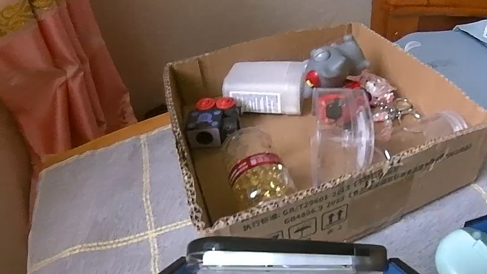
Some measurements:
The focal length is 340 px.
When the white bottle is moved to the grey figurine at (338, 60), does it go right or left in the photo?
1. left 2. right
Answer: 2. right
With fingers that open to 0.06 meters, is the white bottle narrow enough for the gripper to close around it?
1. No 2. Yes
Answer: 1. No
which direction does the cardboard box at (351, 206) need to be dragged to reach the white bottle, right or left?
1. left 2. right
Answer: 1. left
To get the white bottle to the cardboard box at (351, 206), which way does it have to go in the frame: down or up?
1. down 2. up
Answer: 1. down
Measured from the camera, is the cardboard box at (351, 206) closer or farther than the white bottle?
1. farther 2. closer
Answer: 2. closer
Against the cardboard box at (351, 206), is the grey figurine down or up in the picture?
1. up 2. down
Answer: 1. up
